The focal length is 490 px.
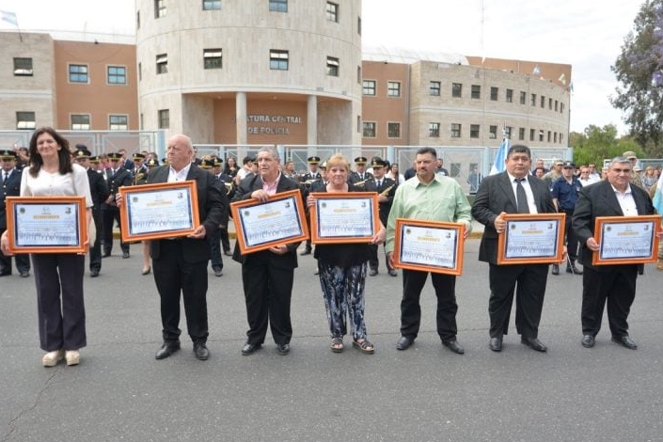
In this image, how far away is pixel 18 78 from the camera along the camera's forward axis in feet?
113

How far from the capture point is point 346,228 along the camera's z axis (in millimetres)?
4817

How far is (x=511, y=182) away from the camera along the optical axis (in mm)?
5084

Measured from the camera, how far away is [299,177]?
14.5 m

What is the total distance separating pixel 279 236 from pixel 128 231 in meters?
1.39

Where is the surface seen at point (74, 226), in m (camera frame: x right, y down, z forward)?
(-2.33, 0.05, 4.47)

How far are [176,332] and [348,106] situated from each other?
32.8m

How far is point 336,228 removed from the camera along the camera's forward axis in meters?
4.80

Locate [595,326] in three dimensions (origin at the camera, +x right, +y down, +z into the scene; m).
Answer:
(2.79, 1.12, 5.18)

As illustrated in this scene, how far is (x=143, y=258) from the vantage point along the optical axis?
9.28 metres

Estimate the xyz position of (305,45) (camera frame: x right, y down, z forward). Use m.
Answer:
(-1.71, -11.41, 31.80)

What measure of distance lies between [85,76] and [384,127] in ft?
79.0

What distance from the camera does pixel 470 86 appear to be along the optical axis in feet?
149

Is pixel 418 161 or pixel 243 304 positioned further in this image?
pixel 243 304

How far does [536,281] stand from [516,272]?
0.78ft

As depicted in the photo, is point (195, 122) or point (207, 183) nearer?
point (207, 183)

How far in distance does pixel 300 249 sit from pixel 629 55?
37839 millimetres

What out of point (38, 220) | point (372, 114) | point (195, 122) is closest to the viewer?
point (38, 220)

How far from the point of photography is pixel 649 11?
3635 centimetres

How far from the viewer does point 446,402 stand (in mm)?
3877

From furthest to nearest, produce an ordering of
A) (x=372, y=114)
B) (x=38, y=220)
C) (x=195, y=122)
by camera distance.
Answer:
1. (x=372, y=114)
2. (x=195, y=122)
3. (x=38, y=220)

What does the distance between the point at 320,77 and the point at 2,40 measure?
73.3ft
